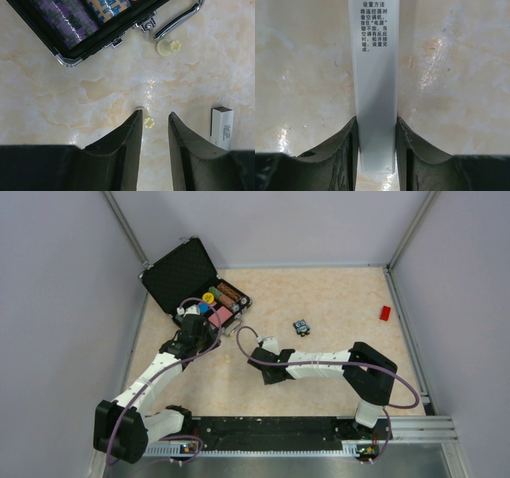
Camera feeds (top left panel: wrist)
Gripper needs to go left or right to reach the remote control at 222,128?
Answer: Right
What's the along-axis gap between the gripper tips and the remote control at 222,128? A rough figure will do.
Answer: 6 cm
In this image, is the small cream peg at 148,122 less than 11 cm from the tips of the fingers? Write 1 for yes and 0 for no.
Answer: 1
